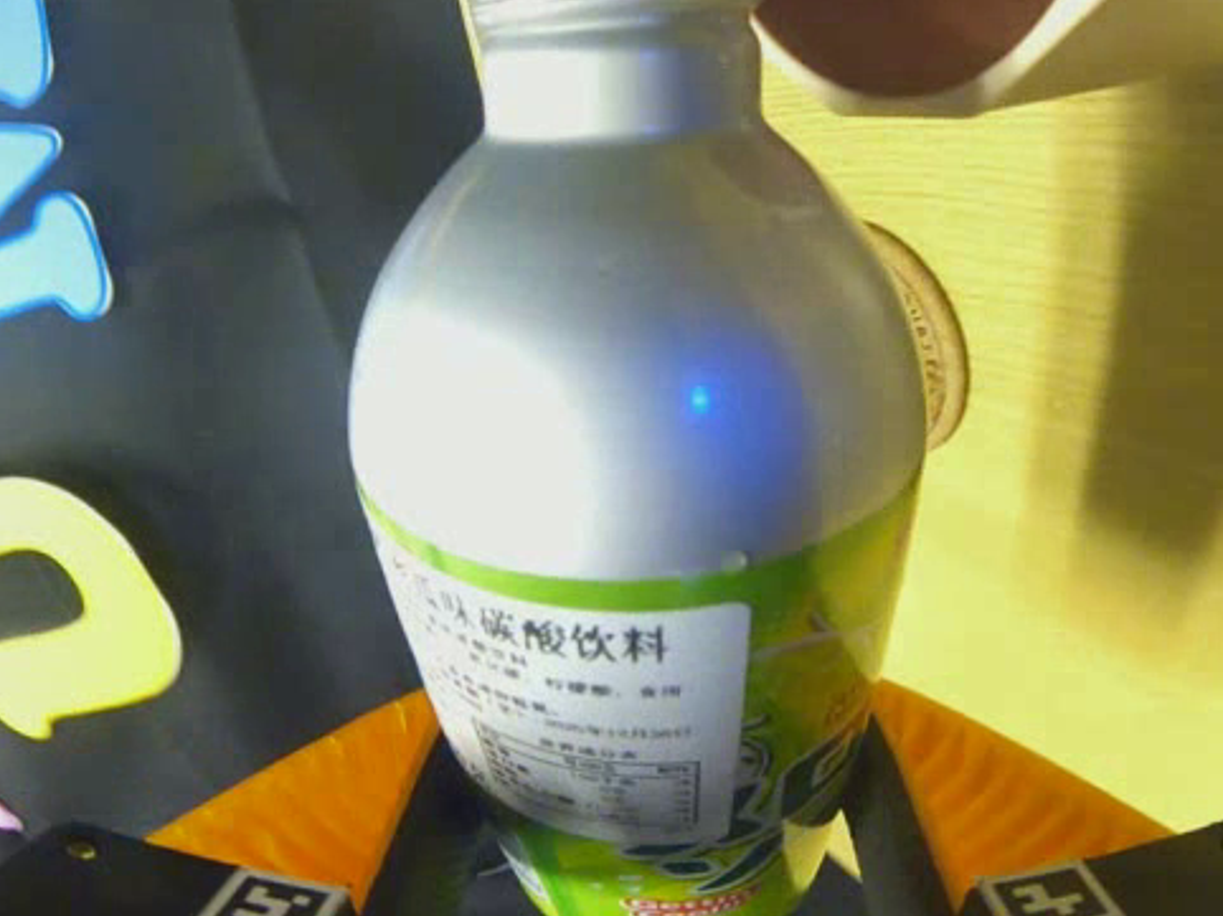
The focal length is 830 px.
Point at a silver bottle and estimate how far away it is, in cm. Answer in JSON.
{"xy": [633, 399], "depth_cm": 6.9}
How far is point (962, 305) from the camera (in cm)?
26.1
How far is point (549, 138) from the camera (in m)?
0.08
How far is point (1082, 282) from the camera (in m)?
0.21
